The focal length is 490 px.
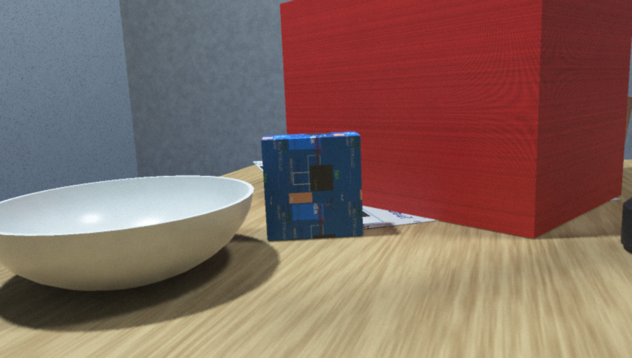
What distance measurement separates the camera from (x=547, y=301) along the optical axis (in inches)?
10.60

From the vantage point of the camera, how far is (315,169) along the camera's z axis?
392 millimetres

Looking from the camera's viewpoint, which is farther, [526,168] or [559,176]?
[559,176]

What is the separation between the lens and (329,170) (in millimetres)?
393

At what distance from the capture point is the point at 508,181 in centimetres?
38.5

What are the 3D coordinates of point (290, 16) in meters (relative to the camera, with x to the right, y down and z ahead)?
(-0.029, -0.182, 0.550)

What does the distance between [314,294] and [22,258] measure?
6.39 inches

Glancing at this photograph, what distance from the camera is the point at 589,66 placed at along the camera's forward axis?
1.366ft

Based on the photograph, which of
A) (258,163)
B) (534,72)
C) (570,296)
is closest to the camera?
(570,296)

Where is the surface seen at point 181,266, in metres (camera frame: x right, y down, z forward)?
(-0.083, 0.054, 0.301)

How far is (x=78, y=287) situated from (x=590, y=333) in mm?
276

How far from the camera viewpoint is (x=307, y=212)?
0.398 m

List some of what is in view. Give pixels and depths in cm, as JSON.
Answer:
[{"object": "box", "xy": [312, 185], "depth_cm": 39.4}, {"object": "bowl", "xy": [124, 246], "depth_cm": 26.3}]

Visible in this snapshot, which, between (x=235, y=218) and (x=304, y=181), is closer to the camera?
(x=235, y=218)

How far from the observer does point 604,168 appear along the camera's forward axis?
465 mm

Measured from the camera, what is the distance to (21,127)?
2.633 ft

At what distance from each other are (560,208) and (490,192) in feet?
0.203

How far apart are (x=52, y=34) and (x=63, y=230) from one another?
0.616 meters
